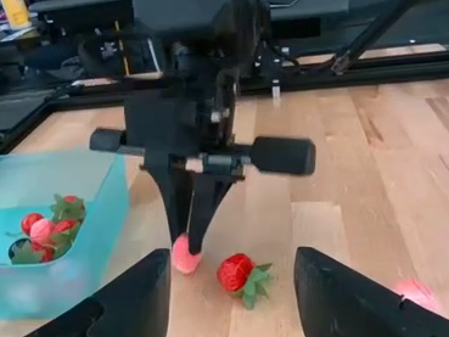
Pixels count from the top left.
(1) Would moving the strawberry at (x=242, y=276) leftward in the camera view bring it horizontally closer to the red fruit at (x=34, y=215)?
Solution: Yes.
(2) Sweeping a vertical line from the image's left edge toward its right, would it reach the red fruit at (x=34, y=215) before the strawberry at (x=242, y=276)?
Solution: Yes.
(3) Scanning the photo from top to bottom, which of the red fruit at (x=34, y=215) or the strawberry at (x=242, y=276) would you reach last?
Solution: The strawberry.
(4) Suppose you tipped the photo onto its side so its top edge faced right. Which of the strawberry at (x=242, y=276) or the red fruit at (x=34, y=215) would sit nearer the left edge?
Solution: The strawberry.
